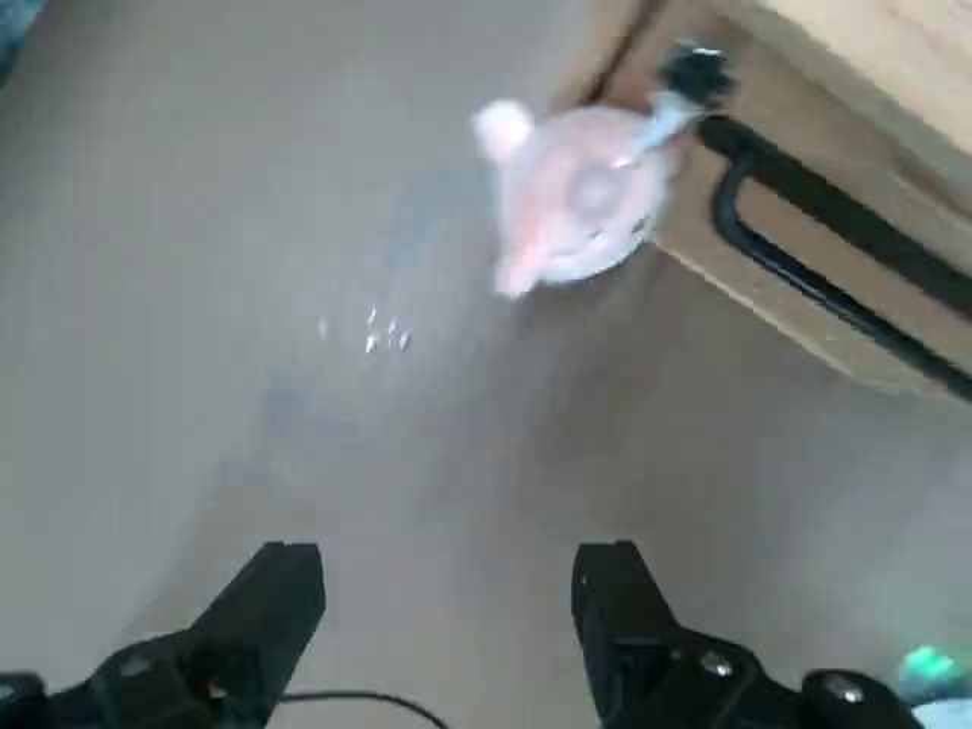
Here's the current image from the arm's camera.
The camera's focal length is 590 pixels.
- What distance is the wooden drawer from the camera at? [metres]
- 0.189 m.
